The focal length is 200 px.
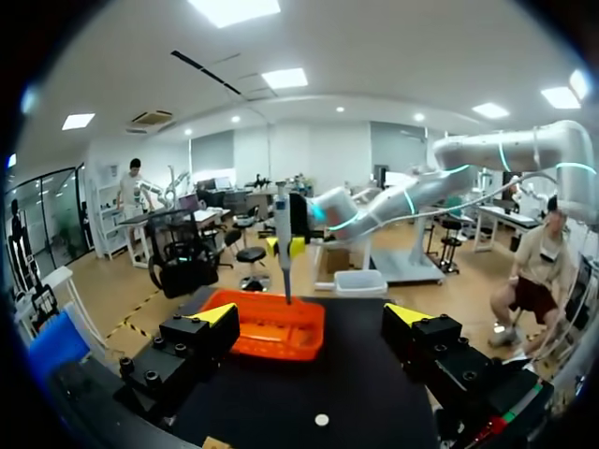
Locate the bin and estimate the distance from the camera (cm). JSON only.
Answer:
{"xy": [272, 329], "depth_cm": 47.5}

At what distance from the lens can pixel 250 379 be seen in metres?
0.322

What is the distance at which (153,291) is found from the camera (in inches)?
69.58

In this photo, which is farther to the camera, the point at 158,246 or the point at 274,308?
the point at 158,246

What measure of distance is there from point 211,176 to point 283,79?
4.008 metres

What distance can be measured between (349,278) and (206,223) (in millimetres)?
1506

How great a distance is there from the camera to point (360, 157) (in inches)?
184.77

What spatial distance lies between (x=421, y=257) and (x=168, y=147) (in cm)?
650.9

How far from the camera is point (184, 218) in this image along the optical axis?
142.7 centimetres

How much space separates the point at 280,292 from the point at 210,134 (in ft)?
17.371

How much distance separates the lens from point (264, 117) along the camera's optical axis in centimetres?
401.9

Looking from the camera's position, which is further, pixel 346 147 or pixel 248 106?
pixel 346 147

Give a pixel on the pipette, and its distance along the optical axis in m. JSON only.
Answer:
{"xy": [283, 235], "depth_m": 0.316}

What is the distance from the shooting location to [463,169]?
1.322 ft

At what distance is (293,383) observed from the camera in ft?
1.051

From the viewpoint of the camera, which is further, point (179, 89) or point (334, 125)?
point (334, 125)

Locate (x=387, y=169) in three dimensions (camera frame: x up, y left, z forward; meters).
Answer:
(1.673, -2.070, 4.724)

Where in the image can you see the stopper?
[320, 419]

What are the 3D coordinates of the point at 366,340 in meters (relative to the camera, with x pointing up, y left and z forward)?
(-0.266, -0.143, 0.427)

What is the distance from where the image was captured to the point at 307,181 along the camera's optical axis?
403.3 centimetres
